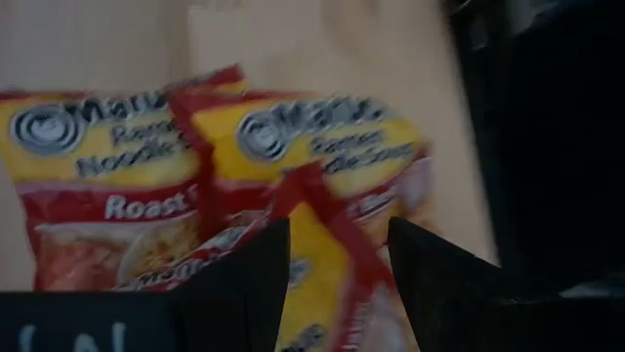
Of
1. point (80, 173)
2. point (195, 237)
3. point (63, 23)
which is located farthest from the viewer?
point (63, 23)

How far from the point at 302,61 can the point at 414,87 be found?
87 mm

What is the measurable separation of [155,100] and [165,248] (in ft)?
0.232

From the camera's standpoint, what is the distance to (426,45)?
9.64 inches

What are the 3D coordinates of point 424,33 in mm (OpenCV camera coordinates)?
(86, -113, 246)

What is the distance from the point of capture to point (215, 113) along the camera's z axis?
0.136 meters

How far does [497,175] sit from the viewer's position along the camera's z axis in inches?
9.51

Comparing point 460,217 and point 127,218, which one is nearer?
point 127,218

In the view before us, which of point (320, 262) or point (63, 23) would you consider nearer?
point (320, 262)

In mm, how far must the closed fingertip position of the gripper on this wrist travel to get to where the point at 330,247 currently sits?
25

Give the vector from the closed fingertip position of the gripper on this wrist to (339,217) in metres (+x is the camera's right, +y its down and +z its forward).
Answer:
(0.000, -0.003, 0.025)

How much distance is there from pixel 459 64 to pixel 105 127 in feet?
0.802

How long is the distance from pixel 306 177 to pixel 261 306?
0.239ft

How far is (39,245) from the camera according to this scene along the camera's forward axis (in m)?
0.132

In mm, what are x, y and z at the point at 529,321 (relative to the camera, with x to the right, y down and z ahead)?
(32, 21, 47)

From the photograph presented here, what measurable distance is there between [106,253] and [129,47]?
0.127 metres

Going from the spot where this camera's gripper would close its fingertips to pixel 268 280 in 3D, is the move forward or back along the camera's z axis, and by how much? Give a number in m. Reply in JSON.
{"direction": "back", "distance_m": 0.036}

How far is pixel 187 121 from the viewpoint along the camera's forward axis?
0.139 meters

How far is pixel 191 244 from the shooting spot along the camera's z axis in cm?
15.5

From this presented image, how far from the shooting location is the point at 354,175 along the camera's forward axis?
15.3 cm

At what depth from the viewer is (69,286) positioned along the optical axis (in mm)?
133

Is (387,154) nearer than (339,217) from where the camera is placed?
No

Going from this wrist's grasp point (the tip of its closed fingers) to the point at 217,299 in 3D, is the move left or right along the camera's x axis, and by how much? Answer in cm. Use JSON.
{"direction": "left", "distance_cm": 2.7}

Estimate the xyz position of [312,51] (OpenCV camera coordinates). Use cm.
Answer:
(-0.2, -8.9, 22.0)

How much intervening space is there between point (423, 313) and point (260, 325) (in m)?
0.041

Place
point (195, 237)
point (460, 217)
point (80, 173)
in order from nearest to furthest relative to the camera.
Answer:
point (80, 173) < point (195, 237) < point (460, 217)

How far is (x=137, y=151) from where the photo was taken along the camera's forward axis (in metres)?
0.141
